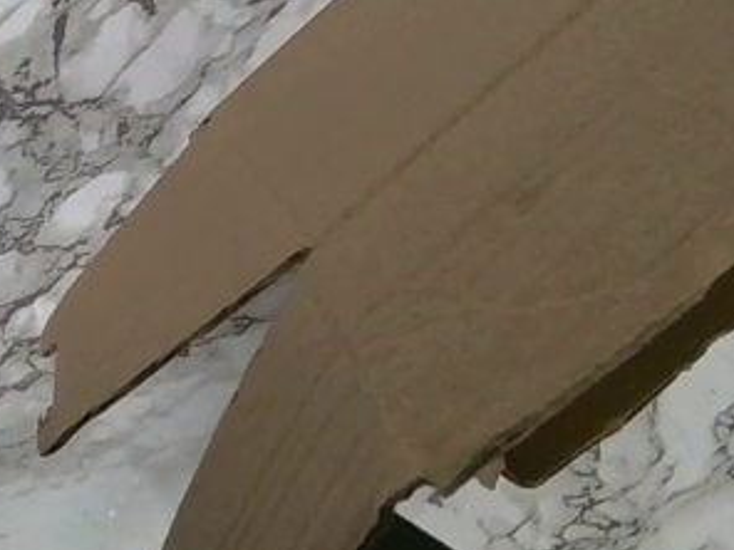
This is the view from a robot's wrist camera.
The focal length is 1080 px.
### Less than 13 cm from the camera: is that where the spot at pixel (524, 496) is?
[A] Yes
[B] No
[B] No

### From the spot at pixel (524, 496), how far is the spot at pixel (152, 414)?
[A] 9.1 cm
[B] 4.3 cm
[A] 9.1 cm

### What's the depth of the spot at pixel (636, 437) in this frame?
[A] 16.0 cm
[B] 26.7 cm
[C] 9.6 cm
[B] 26.7 cm

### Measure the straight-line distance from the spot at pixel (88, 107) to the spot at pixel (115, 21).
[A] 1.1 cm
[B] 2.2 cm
[B] 2.2 cm

